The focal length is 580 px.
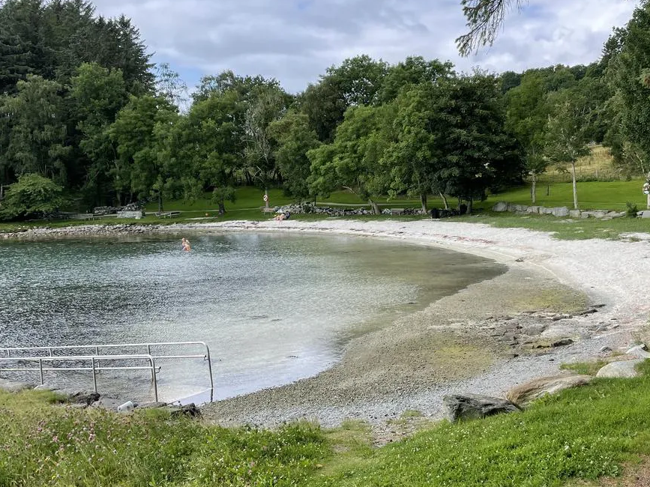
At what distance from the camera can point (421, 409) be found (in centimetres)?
1076

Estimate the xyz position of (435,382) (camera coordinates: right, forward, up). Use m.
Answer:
(2.43, 12.57, -3.04)

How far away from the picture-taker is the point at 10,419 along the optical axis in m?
10.4

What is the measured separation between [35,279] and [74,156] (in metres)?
52.1

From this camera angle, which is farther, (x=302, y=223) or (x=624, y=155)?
(x=302, y=223)

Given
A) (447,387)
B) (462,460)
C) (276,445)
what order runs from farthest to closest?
(447,387) > (276,445) > (462,460)

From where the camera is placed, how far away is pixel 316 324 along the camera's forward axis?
19598mm

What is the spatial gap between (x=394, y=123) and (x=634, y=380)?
46002 millimetres

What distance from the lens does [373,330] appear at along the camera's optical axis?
18.2 metres

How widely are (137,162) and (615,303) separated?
214 ft

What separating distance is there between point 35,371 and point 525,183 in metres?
57.9

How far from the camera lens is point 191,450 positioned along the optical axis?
8431mm

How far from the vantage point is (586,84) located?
236ft

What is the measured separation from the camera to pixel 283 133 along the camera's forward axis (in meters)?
68.9

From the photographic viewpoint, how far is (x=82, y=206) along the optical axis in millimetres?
82088

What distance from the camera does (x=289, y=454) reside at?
815 cm

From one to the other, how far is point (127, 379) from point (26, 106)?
233ft

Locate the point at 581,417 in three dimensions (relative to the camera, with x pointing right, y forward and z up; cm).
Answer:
(336, 741, -229)

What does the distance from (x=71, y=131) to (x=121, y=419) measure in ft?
259

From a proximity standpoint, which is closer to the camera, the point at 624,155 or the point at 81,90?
the point at 624,155

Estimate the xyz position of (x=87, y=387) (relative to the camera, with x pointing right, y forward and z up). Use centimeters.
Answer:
(-588, 1498, -359)

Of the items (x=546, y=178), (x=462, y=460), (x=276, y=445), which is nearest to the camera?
(x=462, y=460)

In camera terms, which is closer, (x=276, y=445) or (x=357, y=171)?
(x=276, y=445)
